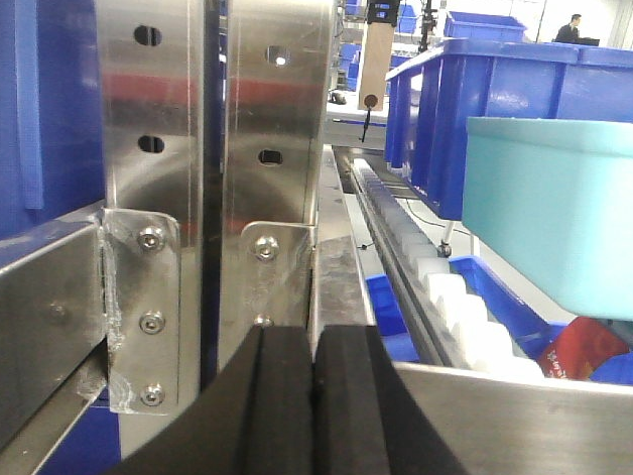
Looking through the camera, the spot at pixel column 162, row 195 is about 230mm away.
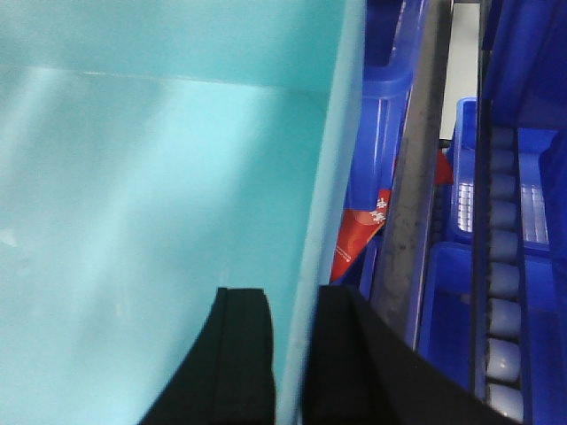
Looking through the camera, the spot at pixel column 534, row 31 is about 408mm away.
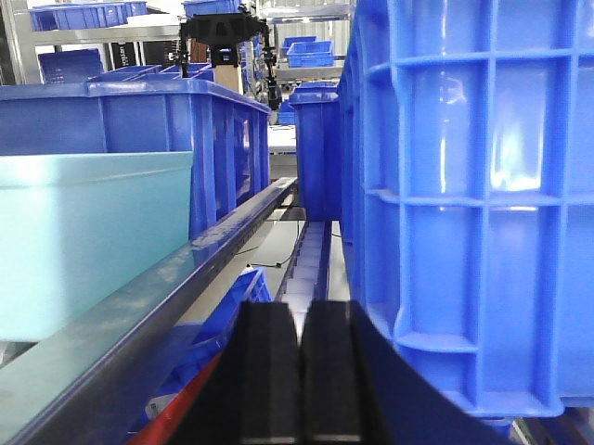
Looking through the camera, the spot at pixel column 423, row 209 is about 187mm away.
